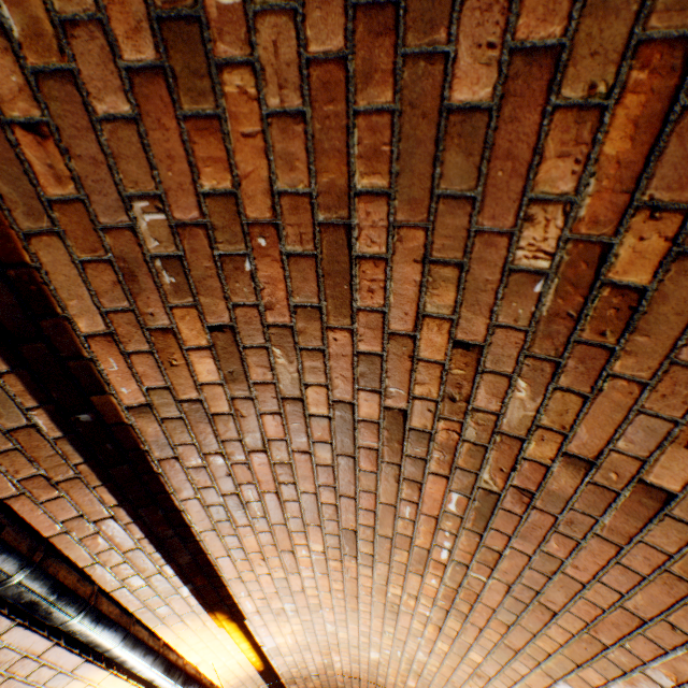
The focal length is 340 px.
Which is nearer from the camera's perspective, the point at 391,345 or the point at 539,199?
the point at 539,199

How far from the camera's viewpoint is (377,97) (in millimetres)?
681

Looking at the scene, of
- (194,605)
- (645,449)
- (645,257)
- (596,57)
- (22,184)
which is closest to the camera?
(596,57)

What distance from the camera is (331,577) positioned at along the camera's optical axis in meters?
2.21

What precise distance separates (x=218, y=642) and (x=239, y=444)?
243 centimetres

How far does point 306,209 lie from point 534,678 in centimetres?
265

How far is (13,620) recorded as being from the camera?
1489mm

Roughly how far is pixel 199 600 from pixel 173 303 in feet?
7.27

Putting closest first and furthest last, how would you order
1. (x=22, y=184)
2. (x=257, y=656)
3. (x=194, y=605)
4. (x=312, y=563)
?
(x=22, y=184), (x=312, y=563), (x=194, y=605), (x=257, y=656)

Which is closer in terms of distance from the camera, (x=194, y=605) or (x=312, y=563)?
(x=312, y=563)

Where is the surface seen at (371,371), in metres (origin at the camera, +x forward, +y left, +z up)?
(1.11, -0.09, -0.09)

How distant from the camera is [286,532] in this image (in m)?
1.87

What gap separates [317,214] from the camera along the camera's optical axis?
33.2 inches

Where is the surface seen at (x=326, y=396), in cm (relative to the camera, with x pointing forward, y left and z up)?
(122, 6, -18)

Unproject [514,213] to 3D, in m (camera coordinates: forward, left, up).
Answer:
(0.73, -0.36, 0.28)

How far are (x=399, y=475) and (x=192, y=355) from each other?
0.92 metres

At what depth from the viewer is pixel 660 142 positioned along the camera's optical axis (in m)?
0.59

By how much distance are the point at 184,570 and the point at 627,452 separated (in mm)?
2233

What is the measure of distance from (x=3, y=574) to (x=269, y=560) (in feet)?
4.73

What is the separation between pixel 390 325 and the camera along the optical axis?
99 centimetres

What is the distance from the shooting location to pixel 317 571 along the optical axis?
217cm

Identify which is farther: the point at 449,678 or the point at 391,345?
the point at 449,678

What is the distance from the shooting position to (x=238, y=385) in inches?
47.9
